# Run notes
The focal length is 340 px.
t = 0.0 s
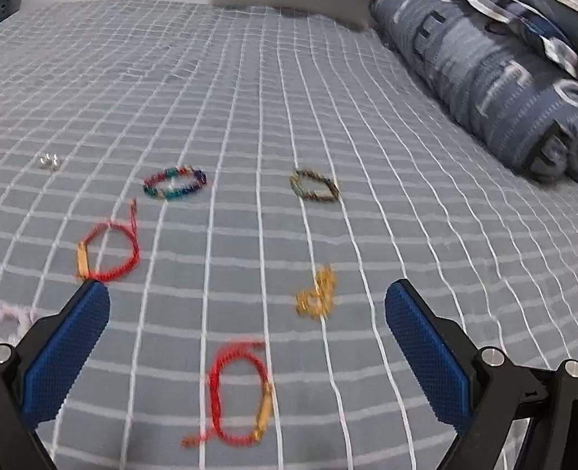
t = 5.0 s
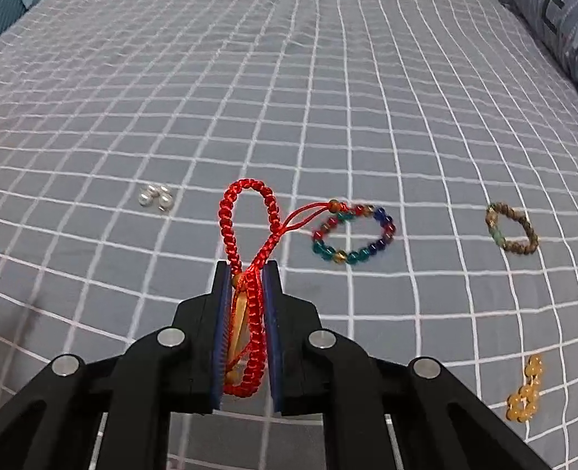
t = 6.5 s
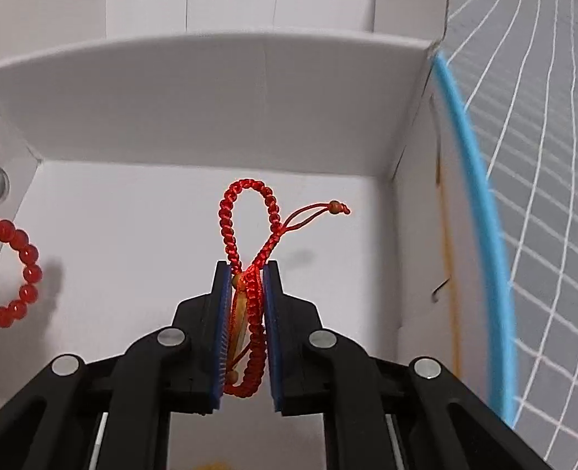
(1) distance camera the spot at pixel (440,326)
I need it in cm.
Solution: From the viewpoint of this photo, the spot at pixel (440,326) is 13.7 cm away.
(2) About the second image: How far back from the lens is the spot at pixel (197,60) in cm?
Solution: The picture puts the spot at pixel (197,60) at a depth of 44.9 cm.
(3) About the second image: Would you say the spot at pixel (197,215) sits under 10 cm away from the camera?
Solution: No
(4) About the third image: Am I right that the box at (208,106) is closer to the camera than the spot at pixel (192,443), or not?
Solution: No
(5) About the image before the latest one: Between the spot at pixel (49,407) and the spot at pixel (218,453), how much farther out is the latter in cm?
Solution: How much farther the spot at pixel (218,453) is than the spot at pixel (49,407) from the camera: 12.8 cm.
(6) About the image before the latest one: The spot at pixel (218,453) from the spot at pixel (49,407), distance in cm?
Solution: The 3D distance between the spot at pixel (218,453) and the spot at pixel (49,407) comes to 16.3 cm.
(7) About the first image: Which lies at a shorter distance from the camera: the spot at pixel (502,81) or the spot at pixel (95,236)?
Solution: In the comparison between the spot at pixel (502,81) and the spot at pixel (95,236), the closer to the camera is the spot at pixel (95,236).
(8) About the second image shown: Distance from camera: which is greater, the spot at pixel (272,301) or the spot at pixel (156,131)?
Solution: For the spot at pixel (272,301) versus the spot at pixel (156,131), the deeper object is the spot at pixel (156,131).
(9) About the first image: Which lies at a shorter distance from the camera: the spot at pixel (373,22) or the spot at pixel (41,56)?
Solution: Between the spot at pixel (373,22) and the spot at pixel (41,56), the one that comes first in depth is the spot at pixel (41,56).
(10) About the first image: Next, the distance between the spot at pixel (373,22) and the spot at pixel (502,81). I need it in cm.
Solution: The direct distance between the spot at pixel (373,22) and the spot at pixel (502,81) works out to 73.7 cm.
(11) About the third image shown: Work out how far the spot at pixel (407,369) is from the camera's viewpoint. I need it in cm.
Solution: The distance from the camera to the spot at pixel (407,369) is 7.2 cm.
